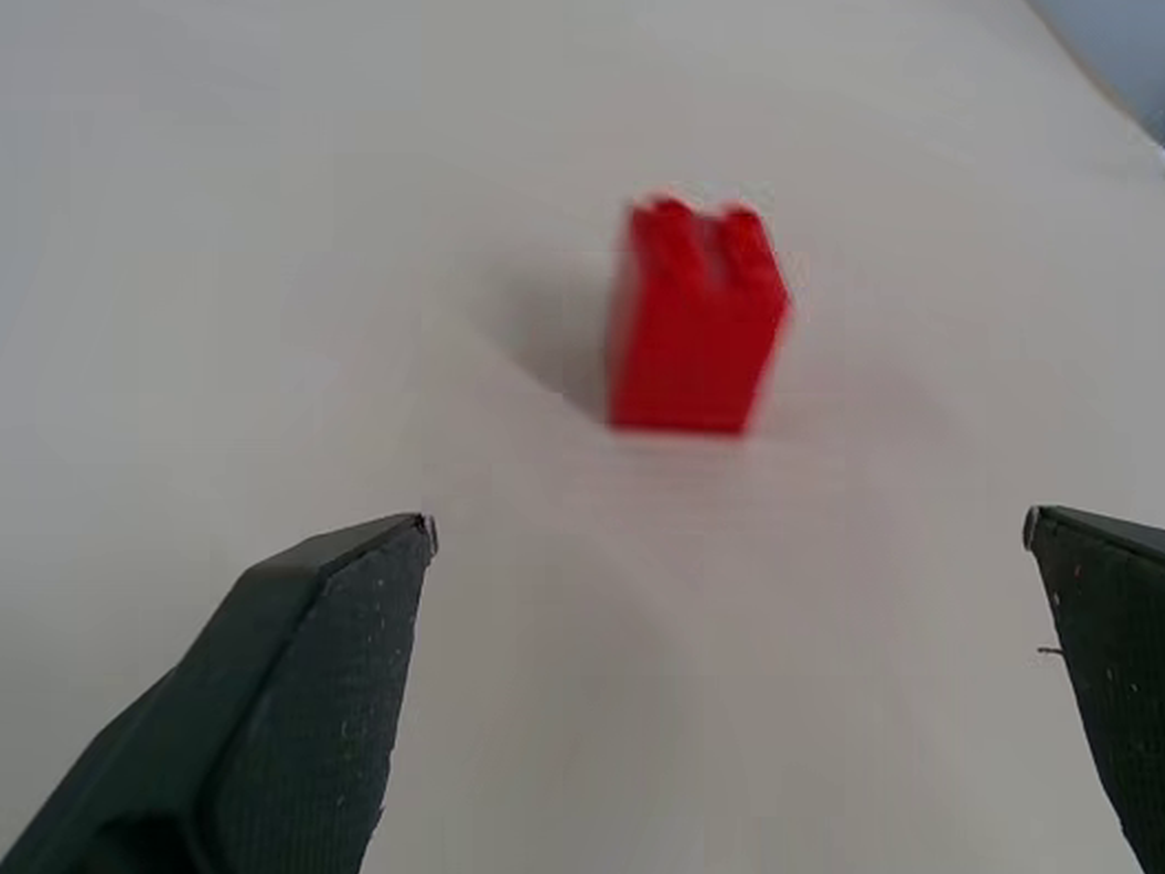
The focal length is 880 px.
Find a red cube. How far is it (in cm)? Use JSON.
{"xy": [700, 294], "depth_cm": 17.9}
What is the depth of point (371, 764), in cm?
8.3
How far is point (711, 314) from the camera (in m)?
0.183
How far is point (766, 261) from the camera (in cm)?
18.9
